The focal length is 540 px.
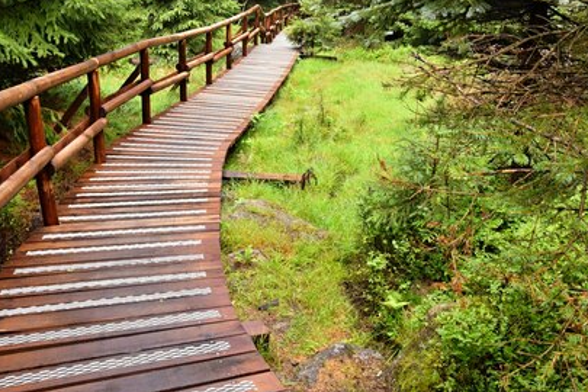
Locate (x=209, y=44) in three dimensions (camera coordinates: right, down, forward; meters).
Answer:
(-2.00, -3.59, 12.57)

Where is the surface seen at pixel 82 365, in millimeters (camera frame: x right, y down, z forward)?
(-1242, 990, 3074)

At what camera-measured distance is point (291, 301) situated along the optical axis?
16.0 feet

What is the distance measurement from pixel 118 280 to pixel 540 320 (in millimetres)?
2965

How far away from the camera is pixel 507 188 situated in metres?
3.32

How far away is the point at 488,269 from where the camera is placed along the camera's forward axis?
358 cm

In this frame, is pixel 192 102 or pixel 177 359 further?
pixel 192 102

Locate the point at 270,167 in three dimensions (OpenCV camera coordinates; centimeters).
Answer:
(-36, -44, 822)

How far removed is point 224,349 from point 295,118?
785 cm

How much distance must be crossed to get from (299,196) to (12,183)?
12.5 feet

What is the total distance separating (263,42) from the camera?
22172 mm

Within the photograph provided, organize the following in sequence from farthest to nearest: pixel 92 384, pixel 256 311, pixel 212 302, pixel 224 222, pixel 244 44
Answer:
pixel 244 44
pixel 224 222
pixel 256 311
pixel 212 302
pixel 92 384

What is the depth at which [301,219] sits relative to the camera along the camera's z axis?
20.9 feet

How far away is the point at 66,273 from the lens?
4.03 meters

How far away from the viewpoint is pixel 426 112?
4.34 m

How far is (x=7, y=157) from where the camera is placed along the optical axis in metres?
7.11

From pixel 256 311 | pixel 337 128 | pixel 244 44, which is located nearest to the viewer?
pixel 256 311

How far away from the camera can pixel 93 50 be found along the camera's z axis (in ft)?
24.3

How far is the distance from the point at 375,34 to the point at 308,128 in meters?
3.74

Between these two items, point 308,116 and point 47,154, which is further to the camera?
point 308,116

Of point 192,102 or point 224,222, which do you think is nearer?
point 224,222

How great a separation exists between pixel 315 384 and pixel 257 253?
1.87 metres

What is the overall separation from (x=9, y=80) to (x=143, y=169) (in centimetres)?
241
